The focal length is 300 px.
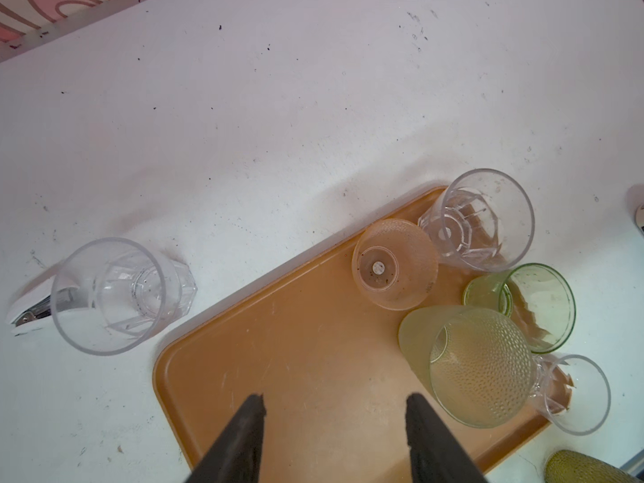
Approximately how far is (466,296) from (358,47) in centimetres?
30.2

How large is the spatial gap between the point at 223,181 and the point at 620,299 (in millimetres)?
481

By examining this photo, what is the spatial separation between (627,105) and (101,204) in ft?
2.096

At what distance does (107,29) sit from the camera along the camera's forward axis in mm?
354

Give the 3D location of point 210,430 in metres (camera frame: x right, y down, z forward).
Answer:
(-0.111, 0.178, 0.307)

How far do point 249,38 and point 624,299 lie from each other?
53.0 cm

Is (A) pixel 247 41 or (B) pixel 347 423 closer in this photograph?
(B) pixel 347 423

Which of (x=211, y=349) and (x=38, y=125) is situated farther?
(x=38, y=125)

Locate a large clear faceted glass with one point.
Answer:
(112,295)

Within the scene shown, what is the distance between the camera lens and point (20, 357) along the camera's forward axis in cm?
31.3

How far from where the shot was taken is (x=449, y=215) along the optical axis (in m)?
0.334

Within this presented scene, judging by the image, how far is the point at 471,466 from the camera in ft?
0.210

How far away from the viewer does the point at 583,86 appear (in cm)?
36.8

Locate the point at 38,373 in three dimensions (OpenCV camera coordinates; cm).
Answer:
(-28.2, 12.4, 31.2)

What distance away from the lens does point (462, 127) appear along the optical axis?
1.169ft

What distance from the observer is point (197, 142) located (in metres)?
0.343

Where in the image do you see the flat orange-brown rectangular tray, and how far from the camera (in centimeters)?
(298, 351), 31.8 centimeters

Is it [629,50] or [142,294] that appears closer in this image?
[142,294]

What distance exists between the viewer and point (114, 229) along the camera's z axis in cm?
32.9
